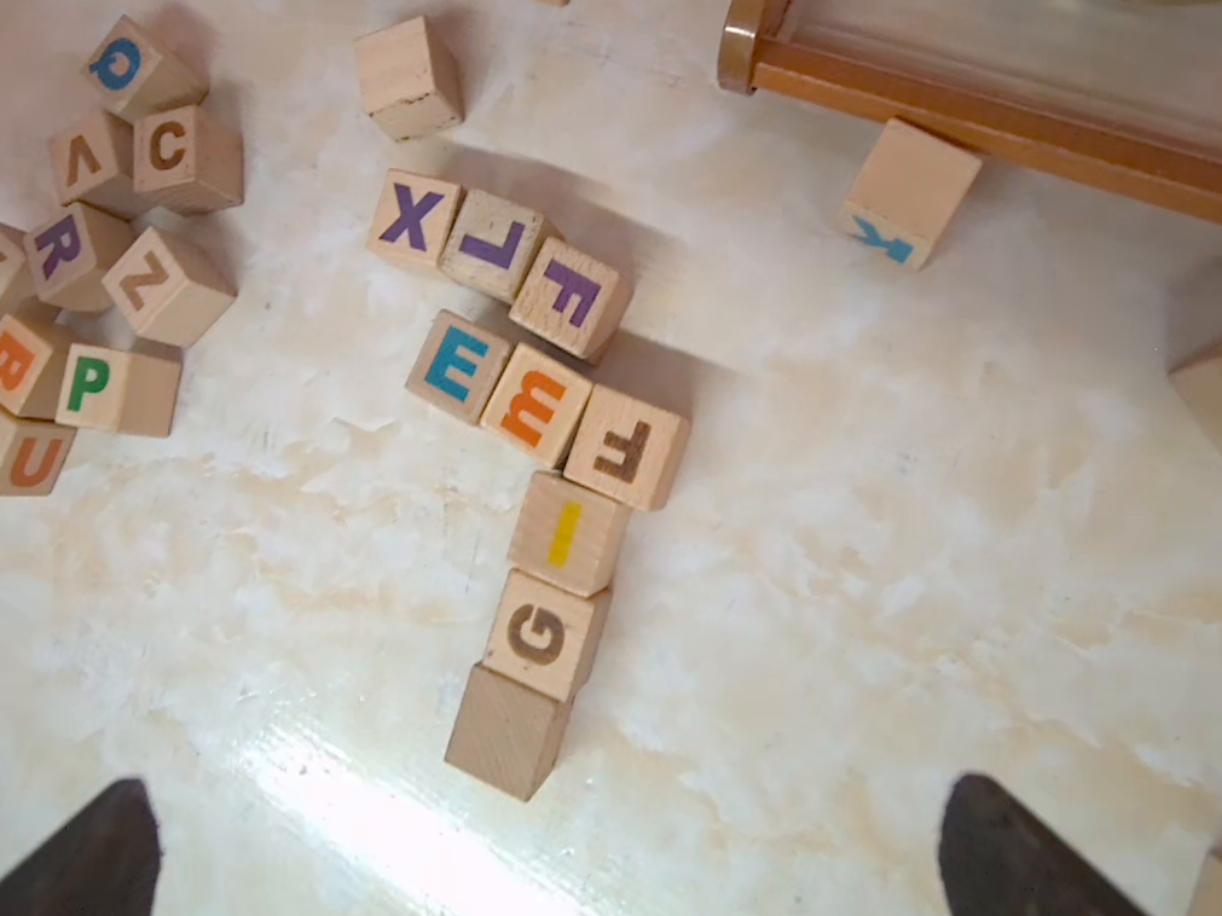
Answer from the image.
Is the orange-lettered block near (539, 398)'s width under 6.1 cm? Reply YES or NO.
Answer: YES
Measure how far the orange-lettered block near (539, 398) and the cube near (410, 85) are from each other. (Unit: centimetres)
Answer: 12.1 cm
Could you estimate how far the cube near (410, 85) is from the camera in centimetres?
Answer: 29.8 cm
